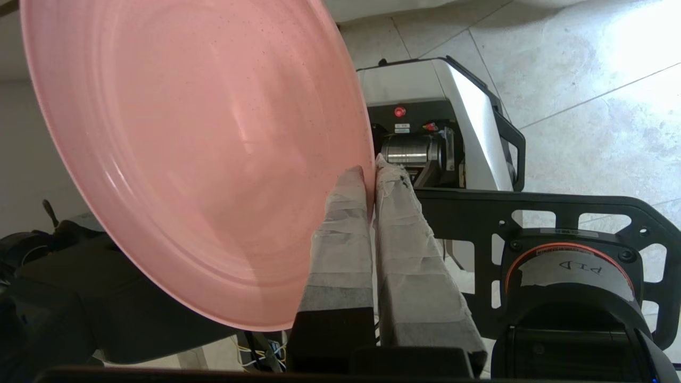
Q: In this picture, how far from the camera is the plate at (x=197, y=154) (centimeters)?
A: The plate at (x=197, y=154) sits about 21.8 centimeters away.
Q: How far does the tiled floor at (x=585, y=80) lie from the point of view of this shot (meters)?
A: 0.894 meters, roughly.
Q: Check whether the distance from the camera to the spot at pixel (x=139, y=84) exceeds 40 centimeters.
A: no
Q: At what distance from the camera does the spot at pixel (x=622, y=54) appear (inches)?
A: It's roughly 33.2 inches from the lens.
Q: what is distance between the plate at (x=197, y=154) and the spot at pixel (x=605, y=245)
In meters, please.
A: Roughly 0.320 meters.
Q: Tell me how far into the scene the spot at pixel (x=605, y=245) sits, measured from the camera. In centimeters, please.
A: The camera is 27.8 centimeters from the spot at pixel (x=605, y=245).
